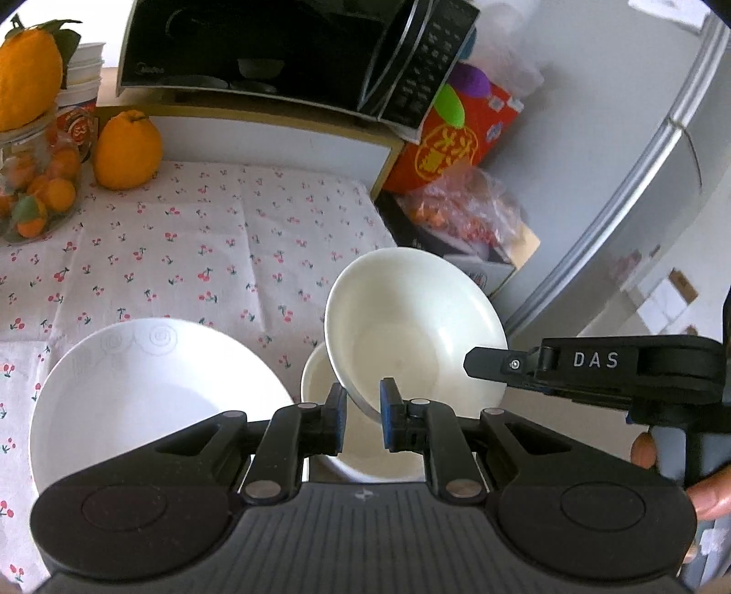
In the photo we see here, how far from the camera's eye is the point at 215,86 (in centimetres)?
33.5

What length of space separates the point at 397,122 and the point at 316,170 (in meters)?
0.160

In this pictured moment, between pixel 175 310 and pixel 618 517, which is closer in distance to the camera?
pixel 618 517

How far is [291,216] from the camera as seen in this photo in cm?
42.6

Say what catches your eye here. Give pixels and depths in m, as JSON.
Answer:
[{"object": "white plate", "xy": [138, 389], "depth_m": 0.202}, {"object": "worktop", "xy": [183, 237], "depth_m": 0.326}]

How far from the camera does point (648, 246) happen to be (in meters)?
0.743

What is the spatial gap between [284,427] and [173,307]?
0.238m

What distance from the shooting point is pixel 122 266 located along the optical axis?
27.0 centimetres

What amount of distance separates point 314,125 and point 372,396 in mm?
456

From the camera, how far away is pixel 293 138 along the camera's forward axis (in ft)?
1.582

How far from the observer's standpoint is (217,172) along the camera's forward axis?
0.427 m

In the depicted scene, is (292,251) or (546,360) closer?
(546,360)

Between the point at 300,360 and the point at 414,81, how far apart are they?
0.425 m

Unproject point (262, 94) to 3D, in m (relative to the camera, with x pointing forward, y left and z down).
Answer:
(0.372, 0.132, -0.285)

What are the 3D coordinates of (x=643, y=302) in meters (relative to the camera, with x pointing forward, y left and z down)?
(1.943, -2.152, -0.060)

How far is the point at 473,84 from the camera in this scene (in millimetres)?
456

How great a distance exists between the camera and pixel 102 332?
0.179 meters

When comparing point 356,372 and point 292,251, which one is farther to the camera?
point 292,251
